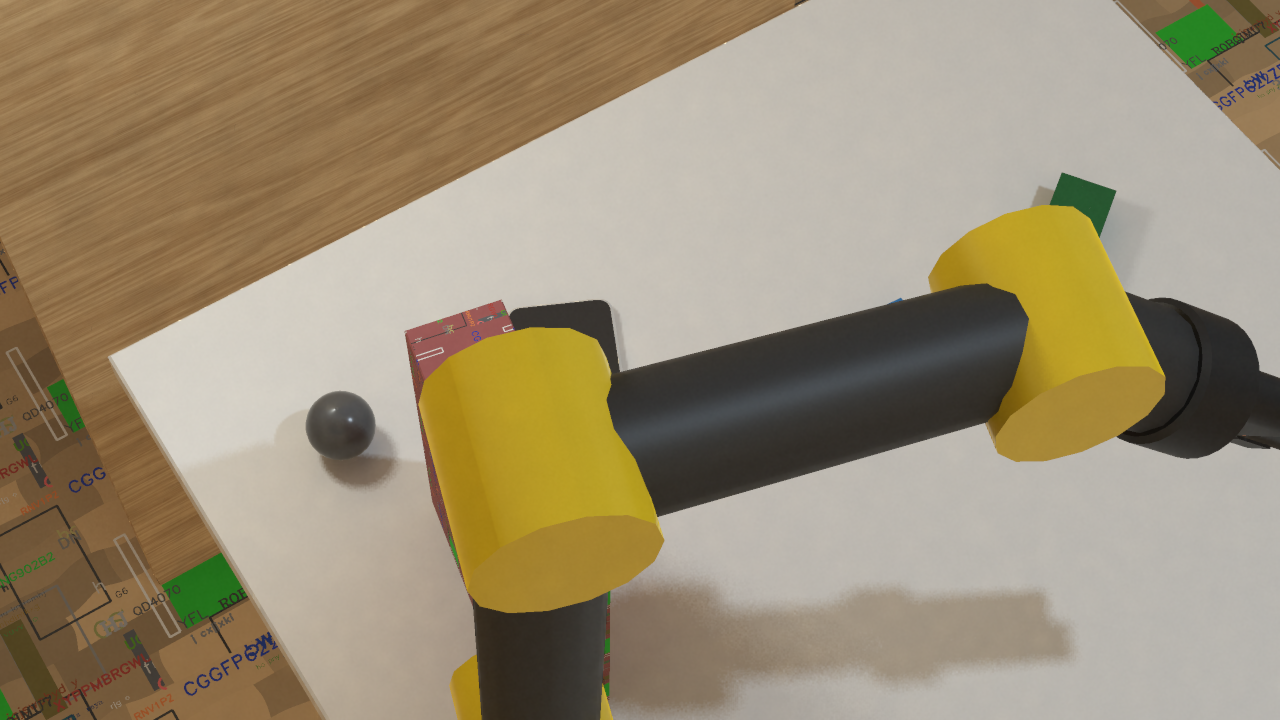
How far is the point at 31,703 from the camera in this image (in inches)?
83.65

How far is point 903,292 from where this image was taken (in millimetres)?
1401

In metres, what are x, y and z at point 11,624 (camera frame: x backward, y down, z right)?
(-2.169, 0.283, -0.672)

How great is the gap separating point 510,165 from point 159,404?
30.1cm

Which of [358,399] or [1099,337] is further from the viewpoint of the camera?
[358,399]

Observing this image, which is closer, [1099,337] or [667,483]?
[667,483]

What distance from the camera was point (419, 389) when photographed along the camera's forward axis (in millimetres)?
1154

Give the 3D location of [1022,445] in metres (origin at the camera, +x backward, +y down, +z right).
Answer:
(-0.896, 0.038, 0.169)

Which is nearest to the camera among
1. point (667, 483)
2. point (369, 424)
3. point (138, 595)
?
point (667, 483)

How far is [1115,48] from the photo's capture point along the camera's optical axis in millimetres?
1513

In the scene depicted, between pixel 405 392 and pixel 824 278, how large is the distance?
0.299 metres

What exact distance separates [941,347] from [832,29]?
2.327ft

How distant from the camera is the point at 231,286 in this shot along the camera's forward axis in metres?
1.846

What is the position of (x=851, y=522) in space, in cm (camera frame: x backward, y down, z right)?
(-131.1, 10.5, 13.7)

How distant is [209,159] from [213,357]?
1.214 feet

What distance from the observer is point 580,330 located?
4.499 ft

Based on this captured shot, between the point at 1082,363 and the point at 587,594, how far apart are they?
0.230m

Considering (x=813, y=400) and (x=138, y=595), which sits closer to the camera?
(x=813, y=400)

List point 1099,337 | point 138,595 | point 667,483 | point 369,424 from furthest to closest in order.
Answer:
point 138,595
point 369,424
point 1099,337
point 667,483

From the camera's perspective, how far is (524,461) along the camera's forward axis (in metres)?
0.767

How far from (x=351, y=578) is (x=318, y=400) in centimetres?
11.7

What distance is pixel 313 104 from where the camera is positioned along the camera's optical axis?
171.2 centimetres

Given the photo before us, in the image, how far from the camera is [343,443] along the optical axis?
4.251 feet
